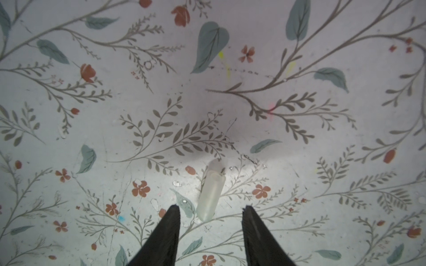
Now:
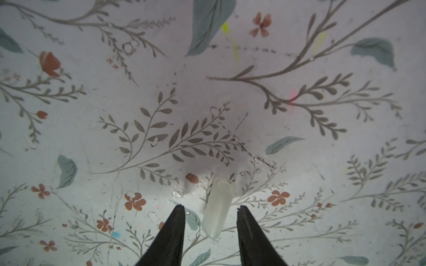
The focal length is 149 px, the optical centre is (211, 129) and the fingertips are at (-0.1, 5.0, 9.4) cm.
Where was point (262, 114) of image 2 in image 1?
[247, 120]
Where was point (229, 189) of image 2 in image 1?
[220, 181]
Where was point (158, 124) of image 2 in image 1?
[166, 123]
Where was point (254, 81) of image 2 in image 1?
[241, 94]
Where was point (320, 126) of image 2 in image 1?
[294, 132]
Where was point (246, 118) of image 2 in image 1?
[235, 122]
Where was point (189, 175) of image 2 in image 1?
[187, 167]
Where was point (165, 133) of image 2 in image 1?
[170, 131]
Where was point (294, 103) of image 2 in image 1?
[272, 112]
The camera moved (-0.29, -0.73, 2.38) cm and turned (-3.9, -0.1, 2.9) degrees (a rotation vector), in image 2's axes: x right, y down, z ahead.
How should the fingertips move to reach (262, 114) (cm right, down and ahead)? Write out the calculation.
Same point in image 1: (247, 120)
Lens distortion: small
Without the rotation = (247, 120) rotated by (3.9, 0.1, -2.9) degrees = (247, 108)
Parallax in x = 247 − 262 = -15 px
Pixels from centre = 247 − 211 = 36 px
Depth = (focal length × move right − pixels from centre × move ahead) / parallax = (149 × (-0.29) − 36 × 2.38) / (-15) = (-43.21 − 85.68) / (-15) = -128.89 / (-15) = 8.6 cm
Right of the camera = (x − centre x) × depth / focal length = (262 − 211) × 8.6 / 149 = 2.9 cm
Down from the camera = (y − centre y) × depth / focal length = (114 − 129) × 8.6 / 149 = -0.9 cm
From the fingertips = (right, down, depth) − fingertips = (2.9, -0.9, 8.6) − (-0.1, 5.0, 9.4) = (3.0, -5.9, -0.8) cm
Would closing now pinch that exact spot? no
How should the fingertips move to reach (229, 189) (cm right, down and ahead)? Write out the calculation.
Same point in image 1: (220, 181)
Lens distortion: small
Without the rotation = (220, 181) rotated by (3.9, 0.1, -2.9) degrees = (222, 169)
Parallax in y = 169 − 189 = -20 px
Pixels from centre = 169 − 129 = 40 px
Depth = (focal length × move down − pixels from centre × move ahead) / parallax = (149 × (-0.73) − 40 × 2.38) / (-20) = (-108.77 − 95.2) / (-20) = -203.97 / (-20) = 10.2 cm
Right of the camera ≈ 1.2 cm
Down from the camera ≈ 3.8 cm
From the fingertips = (right, down, depth) − fingertips = (1.2, 3.8, 10.2) − (-0.1, 5.0, 9.4) = (1.3, -1.2, 0.8) cm
Would closing now pinch that exact spot? maybe
